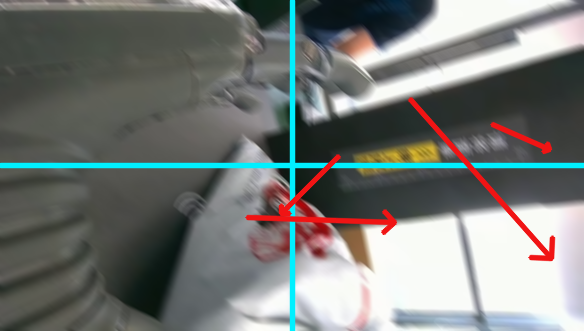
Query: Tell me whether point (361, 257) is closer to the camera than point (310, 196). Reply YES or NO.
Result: NO
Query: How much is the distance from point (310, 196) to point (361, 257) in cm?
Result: Approximately 16.8 cm
